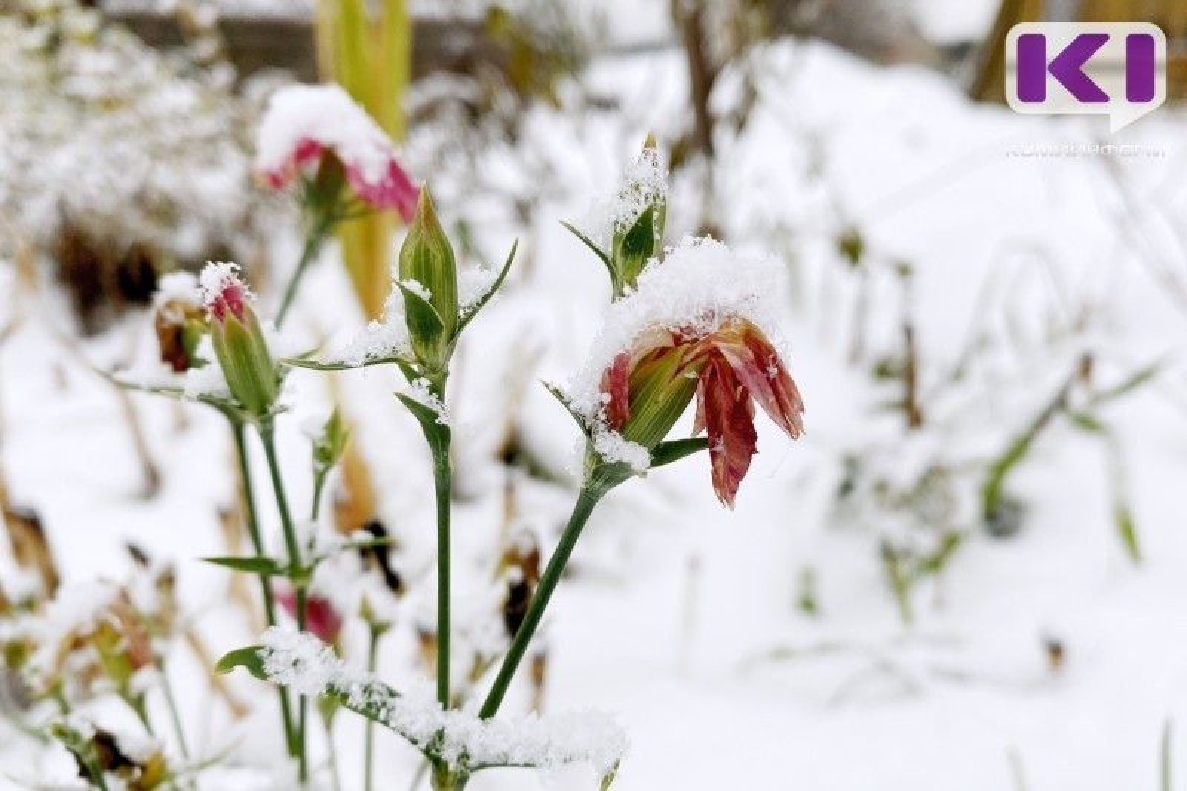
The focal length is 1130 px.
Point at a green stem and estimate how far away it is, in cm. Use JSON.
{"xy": [293, 570], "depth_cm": 25.1}
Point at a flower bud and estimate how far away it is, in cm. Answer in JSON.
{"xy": [429, 287], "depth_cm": 19.7}
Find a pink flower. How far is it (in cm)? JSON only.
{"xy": [718, 394], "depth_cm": 19.4}
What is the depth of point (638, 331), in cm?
19.4
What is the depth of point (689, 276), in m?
0.195
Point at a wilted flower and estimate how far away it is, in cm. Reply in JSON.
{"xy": [690, 361], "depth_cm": 19.2}
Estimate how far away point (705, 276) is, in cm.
19.6
